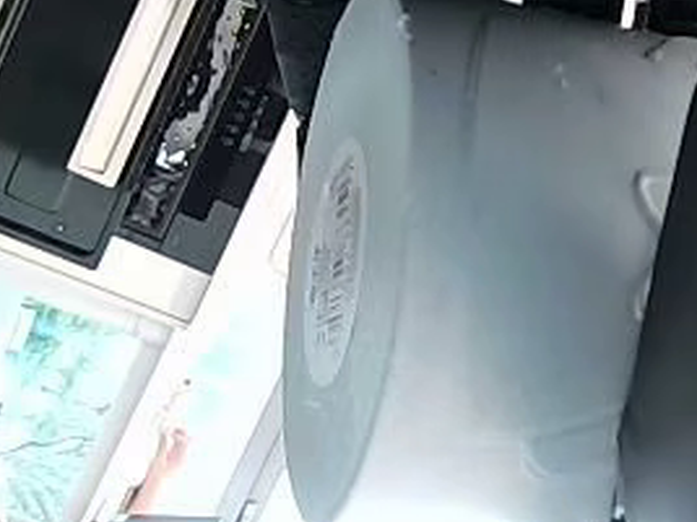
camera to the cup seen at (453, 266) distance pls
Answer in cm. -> Estimated at 6.9 centimetres.
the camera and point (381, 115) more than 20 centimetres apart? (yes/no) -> No.
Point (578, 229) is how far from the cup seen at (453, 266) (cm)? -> They're about 1.2 centimetres apart.
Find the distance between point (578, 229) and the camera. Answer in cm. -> 6.9 centimetres or so.
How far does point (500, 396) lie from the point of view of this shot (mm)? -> Looks like 70 millimetres.
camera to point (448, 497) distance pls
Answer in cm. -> Approximately 7.3 centimetres.
